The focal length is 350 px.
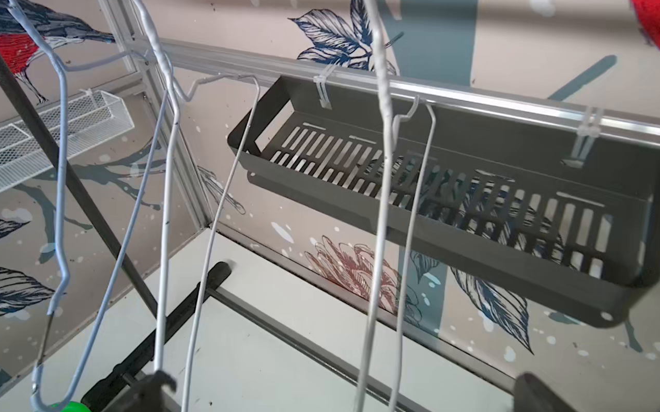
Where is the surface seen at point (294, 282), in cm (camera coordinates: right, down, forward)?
(-7.2, 14.7, 73.2)

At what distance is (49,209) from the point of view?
2.169 feet

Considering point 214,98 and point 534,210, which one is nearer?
point 534,210

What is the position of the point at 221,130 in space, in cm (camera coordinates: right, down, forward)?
(-21.8, -14.4, 70.5)

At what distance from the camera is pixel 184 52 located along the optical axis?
566 mm

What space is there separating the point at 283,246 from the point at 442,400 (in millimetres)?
428

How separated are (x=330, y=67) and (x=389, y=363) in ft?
1.468

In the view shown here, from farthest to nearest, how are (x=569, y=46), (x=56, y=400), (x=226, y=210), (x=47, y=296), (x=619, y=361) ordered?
(x=226, y=210)
(x=47, y=296)
(x=56, y=400)
(x=619, y=361)
(x=569, y=46)

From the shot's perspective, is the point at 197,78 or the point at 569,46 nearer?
the point at 569,46

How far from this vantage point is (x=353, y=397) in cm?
55.5

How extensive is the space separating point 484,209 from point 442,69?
0.159 m

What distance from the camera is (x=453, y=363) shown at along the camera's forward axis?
578 mm

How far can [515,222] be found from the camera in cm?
31.6

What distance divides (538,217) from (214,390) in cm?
54.1

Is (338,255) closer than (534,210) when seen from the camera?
No

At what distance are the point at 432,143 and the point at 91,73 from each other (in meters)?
0.634

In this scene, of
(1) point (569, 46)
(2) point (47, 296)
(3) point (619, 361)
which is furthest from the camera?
(2) point (47, 296)

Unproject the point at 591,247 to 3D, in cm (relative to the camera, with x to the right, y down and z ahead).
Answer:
(21.9, 3.2, 28.6)

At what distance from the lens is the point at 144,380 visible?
0.090 metres

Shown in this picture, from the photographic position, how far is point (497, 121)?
32.0 centimetres

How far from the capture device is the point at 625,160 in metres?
0.276

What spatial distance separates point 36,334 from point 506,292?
0.867 m

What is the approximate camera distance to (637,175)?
27.8cm
